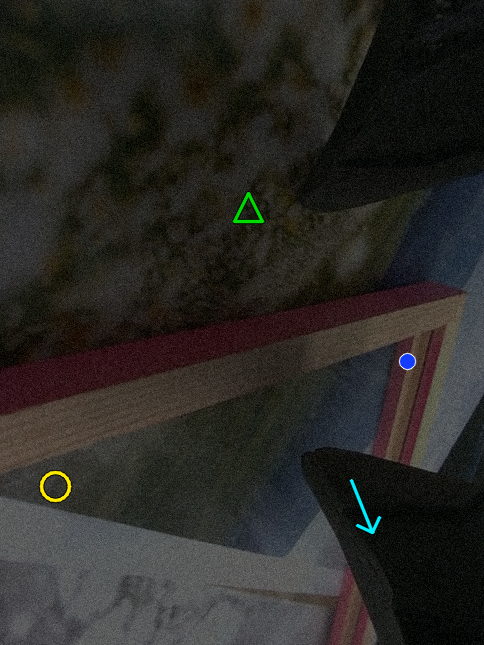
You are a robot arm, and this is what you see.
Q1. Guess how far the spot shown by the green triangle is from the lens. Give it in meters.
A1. 0.13 metres

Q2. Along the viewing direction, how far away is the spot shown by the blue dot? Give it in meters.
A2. 0.22 metres

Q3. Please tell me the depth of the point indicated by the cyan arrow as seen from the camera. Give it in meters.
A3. 0.09 metres

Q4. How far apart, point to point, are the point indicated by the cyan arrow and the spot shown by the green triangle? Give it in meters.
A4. 0.09 metres

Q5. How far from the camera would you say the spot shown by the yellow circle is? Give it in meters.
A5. 0.12 metres

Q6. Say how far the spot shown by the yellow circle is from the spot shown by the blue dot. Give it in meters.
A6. 0.16 metres

